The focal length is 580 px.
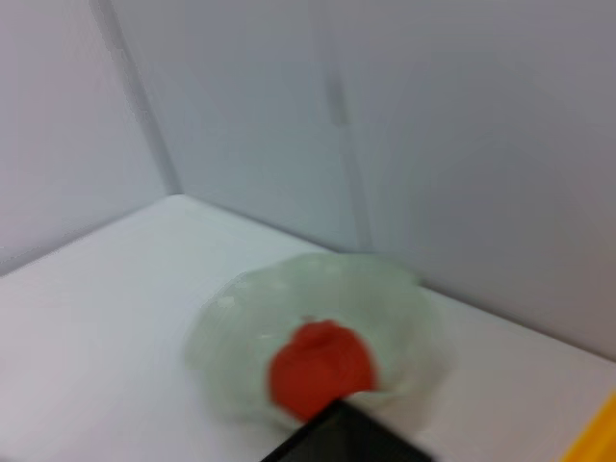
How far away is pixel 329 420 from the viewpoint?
339 mm

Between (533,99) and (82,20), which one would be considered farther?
(82,20)

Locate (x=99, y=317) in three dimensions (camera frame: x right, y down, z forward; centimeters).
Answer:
(-24.3, 9.6, 66.2)

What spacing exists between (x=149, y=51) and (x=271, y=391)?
0.515 m

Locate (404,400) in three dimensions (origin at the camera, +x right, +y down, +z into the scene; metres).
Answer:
(0.073, 0.138, 0.478)

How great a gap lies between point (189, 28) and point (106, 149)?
0.266 meters

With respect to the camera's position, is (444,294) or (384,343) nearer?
(384,343)

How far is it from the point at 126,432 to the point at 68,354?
0.152 metres

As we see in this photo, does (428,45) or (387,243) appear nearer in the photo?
(428,45)

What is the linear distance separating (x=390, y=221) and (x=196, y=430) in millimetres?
279

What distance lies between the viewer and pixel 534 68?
41.6cm

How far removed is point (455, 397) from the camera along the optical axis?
1.551 feet

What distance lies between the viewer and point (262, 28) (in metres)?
0.590

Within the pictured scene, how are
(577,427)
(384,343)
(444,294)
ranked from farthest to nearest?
(444,294) > (384,343) > (577,427)

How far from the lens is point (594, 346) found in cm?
49.9

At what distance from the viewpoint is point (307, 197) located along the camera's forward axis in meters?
0.693

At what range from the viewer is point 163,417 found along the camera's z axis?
1.664ft

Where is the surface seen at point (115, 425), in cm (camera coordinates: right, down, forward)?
(-17.2, 16.8, 50.9)

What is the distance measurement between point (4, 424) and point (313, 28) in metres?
0.459

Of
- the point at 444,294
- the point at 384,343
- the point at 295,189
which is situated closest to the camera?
the point at 384,343

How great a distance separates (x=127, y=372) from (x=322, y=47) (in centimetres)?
36.2

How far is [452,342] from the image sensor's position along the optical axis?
1.736ft

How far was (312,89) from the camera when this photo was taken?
0.587 meters
